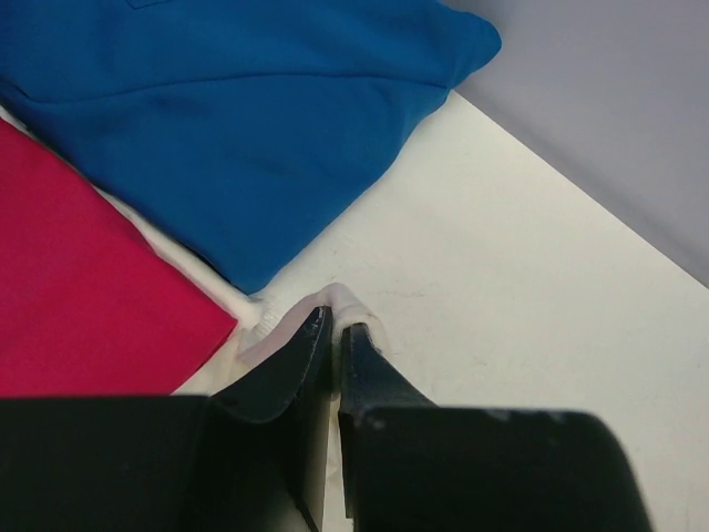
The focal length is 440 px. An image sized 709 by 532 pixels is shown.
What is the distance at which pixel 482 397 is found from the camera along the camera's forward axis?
39.8 cm

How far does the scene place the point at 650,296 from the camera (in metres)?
0.479

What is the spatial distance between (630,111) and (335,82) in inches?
10.69

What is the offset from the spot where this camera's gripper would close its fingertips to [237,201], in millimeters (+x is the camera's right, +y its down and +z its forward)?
(-76, -66, 157)

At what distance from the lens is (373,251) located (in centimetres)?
39.8

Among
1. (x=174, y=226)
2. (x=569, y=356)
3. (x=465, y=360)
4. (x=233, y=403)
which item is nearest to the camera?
(x=233, y=403)

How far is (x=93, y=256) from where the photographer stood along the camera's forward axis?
11.07 inches

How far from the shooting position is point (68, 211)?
0.285m

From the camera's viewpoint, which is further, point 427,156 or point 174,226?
point 427,156

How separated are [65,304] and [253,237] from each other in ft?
0.409

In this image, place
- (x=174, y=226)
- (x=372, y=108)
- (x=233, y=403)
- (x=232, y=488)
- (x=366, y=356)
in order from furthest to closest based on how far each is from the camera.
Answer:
(x=372, y=108) > (x=174, y=226) > (x=366, y=356) > (x=233, y=403) > (x=232, y=488)

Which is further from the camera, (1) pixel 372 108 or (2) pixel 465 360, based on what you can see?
(2) pixel 465 360

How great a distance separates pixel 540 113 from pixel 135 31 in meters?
0.370

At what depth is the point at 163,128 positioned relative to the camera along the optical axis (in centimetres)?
29.6

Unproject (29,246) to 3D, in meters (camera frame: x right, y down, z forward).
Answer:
(-0.206, -0.016, 0.274)

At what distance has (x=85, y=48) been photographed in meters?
0.277

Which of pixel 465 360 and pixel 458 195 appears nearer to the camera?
pixel 465 360

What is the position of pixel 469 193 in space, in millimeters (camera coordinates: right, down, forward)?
(118, -78, 439)

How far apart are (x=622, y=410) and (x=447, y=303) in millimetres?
218

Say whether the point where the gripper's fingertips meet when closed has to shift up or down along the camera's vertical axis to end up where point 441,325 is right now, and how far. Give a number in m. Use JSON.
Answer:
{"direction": "down", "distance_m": 0.033}

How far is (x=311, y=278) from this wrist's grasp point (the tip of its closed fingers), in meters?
0.229

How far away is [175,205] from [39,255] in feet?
0.292

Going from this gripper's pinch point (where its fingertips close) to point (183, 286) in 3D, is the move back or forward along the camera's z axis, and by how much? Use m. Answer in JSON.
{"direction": "forward", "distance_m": 0.143}

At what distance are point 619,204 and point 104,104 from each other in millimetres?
508

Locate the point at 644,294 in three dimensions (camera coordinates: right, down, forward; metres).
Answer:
(0.323, 0.026, 0.476)

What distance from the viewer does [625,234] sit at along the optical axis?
1.598 feet

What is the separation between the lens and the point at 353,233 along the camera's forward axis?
0.396 m
